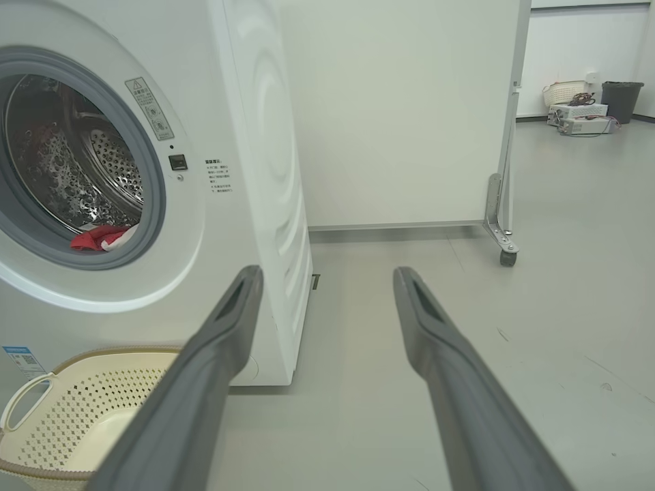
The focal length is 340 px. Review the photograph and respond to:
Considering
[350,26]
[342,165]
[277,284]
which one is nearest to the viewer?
[277,284]

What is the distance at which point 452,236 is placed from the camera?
1.265 meters

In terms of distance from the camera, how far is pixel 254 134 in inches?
20.34

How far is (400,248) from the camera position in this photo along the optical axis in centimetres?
121.6

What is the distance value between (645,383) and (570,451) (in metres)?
0.247

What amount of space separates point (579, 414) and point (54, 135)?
1072 millimetres

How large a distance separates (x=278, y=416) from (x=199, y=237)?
383mm

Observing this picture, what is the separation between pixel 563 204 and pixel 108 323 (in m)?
1.648

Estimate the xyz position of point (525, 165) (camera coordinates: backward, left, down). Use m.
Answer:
(-1.975, -1.124, -0.459)

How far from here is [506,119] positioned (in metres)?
1.026

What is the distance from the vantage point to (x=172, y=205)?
50.6 cm

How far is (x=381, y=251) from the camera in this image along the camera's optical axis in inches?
47.62

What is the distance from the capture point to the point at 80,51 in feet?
1.381

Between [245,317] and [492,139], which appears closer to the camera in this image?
[245,317]

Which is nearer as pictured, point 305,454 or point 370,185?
point 305,454

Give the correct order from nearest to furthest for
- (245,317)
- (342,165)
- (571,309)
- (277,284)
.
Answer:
(245,317) < (277,284) < (571,309) < (342,165)

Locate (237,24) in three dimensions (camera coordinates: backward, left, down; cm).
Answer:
(-46.7, 12.5, -30.1)

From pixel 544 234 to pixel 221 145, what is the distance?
118.7 cm

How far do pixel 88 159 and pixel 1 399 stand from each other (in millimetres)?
610

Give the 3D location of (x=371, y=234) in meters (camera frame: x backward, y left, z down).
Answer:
(-1.345, -0.170, -0.046)

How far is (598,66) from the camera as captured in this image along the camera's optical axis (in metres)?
2.931

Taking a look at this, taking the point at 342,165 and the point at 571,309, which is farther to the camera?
the point at 342,165

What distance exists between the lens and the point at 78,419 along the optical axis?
591mm
